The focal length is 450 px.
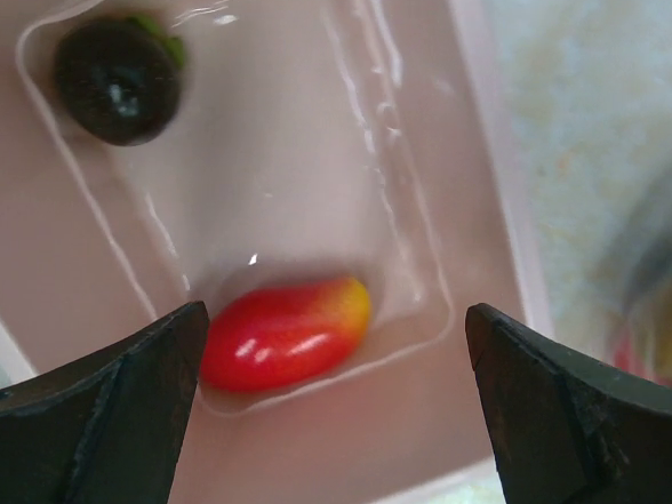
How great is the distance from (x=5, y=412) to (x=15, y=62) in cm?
24.0

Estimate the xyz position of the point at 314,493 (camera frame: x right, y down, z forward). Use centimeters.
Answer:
(-1.1, 12.7, 23.2)

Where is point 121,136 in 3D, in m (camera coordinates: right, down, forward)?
(-0.115, -0.062, 0.239)

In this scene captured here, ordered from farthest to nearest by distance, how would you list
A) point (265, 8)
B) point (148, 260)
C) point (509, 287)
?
1. point (148, 260)
2. point (265, 8)
3. point (509, 287)

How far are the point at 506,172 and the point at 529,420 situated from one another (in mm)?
99

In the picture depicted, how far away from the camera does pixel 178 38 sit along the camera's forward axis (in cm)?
26.8

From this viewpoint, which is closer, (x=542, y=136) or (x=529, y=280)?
(x=529, y=280)

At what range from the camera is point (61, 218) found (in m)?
0.229

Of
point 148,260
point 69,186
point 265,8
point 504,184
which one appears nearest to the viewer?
point 504,184

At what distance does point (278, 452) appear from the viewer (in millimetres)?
266

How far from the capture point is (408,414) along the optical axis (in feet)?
0.840

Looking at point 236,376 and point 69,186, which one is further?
point 236,376

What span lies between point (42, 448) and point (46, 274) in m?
0.163

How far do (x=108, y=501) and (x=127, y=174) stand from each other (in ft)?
0.806

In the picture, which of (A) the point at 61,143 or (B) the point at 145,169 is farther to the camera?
(B) the point at 145,169

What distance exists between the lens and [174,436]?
0.121m

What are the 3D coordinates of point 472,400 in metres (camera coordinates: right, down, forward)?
(0.076, 0.082, 0.245)

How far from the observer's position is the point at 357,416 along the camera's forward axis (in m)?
0.269

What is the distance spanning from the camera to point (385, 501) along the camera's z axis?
0.701 feet

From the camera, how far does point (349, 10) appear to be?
0.914ft

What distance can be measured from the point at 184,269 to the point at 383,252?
142 mm

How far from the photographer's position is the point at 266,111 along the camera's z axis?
0.952 ft

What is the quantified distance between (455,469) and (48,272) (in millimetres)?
214
